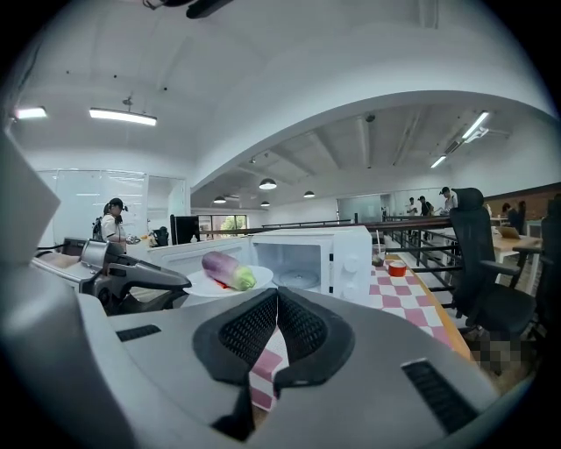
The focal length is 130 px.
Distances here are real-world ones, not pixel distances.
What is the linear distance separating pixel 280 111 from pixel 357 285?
1.993 meters

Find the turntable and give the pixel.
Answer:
(298, 281)

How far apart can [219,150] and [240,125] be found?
2.235 ft

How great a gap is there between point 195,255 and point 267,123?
189.9cm

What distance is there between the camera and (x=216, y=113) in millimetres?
2380

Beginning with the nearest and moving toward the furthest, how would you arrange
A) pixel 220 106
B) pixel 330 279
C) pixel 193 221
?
pixel 330 279 < pixel 193 221 < pixel 220 106

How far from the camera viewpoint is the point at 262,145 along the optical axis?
1.705 m

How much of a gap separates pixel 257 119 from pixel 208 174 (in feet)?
5.123

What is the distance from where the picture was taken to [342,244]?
0.318 metres

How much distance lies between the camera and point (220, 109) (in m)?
2.265

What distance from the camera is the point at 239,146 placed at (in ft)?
6.225

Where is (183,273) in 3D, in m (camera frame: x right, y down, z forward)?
(-0.286, 0.148, 0.329)

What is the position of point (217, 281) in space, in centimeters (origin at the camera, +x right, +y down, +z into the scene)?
(-10.6, 10.0, 20.3)

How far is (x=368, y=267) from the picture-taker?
27.8 centimetres

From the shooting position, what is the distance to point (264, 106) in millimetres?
1595

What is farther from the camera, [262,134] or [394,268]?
[262,134]

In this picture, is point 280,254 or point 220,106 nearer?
point 280,254

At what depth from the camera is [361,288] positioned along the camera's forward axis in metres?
0.282
